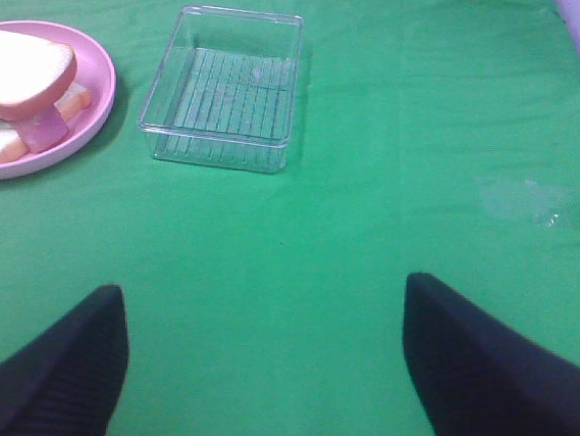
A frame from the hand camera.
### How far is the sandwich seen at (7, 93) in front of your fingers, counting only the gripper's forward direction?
33.6 cm

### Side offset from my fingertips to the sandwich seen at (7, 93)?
left by 20.5 cm

